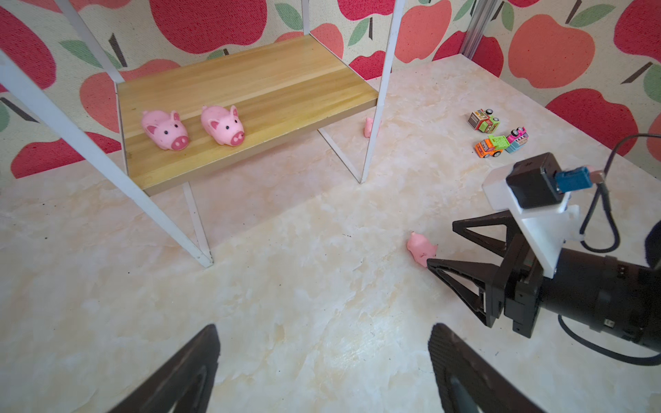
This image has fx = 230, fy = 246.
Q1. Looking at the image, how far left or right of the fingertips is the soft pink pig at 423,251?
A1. Right 0.147 meters

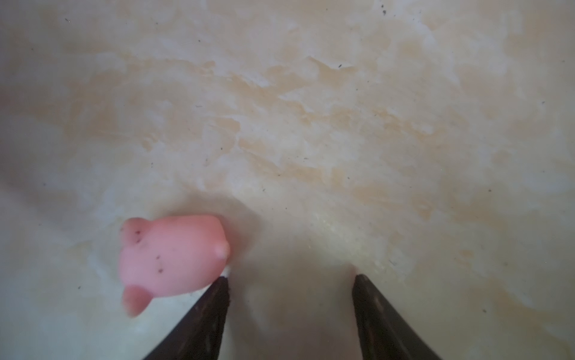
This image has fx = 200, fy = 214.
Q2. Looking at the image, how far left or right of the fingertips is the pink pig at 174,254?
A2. Left 0.044 meters

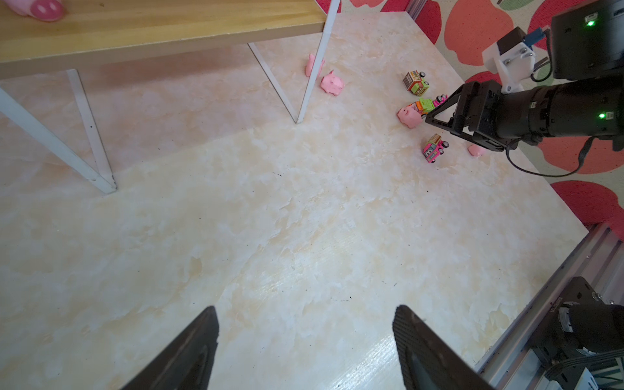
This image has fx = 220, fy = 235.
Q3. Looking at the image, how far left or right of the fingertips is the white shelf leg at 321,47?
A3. Right 0.022 meters

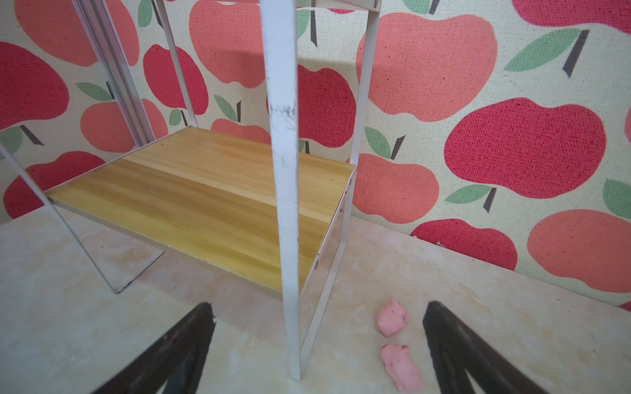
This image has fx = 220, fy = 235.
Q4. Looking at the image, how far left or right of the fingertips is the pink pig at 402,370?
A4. Right 0.094 meters

